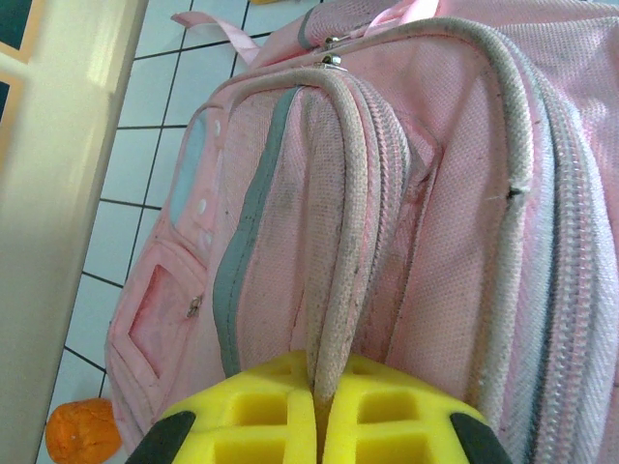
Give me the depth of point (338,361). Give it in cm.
In this image, the depth of point (338,361) is roughly 7.4 cm.
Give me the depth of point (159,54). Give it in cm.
In this image, the depth of point (159,54) is roughly 49.7 cm.
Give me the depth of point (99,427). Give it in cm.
In this image, the depth of point (99,427) is roughly 38.3 cm.
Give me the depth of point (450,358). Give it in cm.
In this image, the depth of point (450,358) is roughly 7.9 cm.
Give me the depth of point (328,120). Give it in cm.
In this image, the depth of point (328,120) is roughly 8.6 cm.
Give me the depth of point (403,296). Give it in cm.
In this image, the depth of point (403,296) is roughly 9.0 cm.
